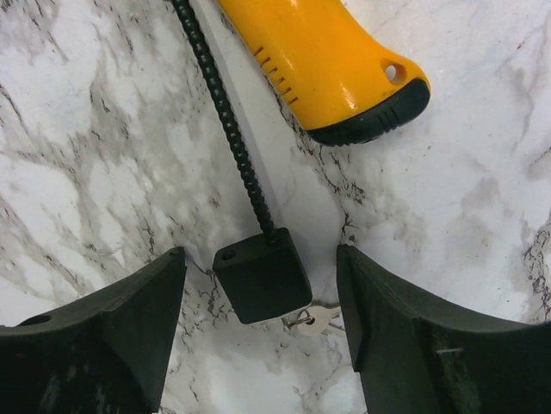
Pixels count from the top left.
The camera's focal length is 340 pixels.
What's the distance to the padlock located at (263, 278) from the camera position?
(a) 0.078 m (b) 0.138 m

b

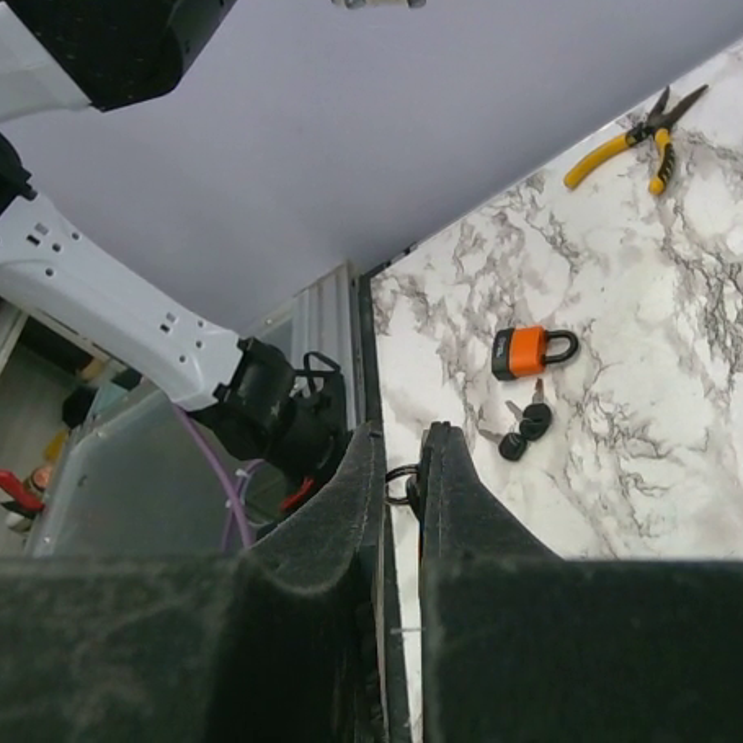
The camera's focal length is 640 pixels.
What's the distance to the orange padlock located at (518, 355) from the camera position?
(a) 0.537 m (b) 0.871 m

a

